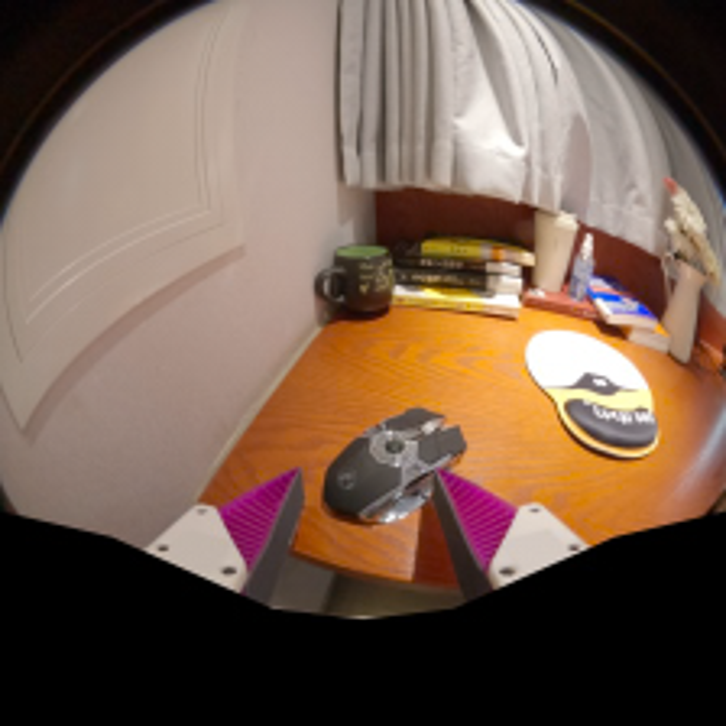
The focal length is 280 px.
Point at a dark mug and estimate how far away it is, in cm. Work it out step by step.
Position in the image: (358, 277)
Endpoints: (316, 280), (390, 280)
Span in the image = 390 - 316 = 74 px
Actual span ≈ 10.5 cm
Depth = focal length · actual span / span in the image = 280 · 10.5 / 74 = 39.7 cm
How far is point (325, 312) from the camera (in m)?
0.426
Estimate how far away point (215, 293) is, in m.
0.207
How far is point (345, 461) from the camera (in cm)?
19.8
